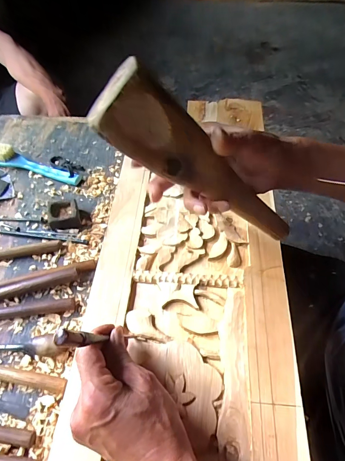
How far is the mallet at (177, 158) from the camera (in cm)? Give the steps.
Edges: (118, 67), (281, 240)
True size ≈ 24.7 cm
Size in the image = √((281 - 118)² + (240 - 67)²) = 238 px
Focal length ≈ 320 px
Distance = focal length · true size / size in the image = 320 · 24.7 / 238 = 33.2 cm
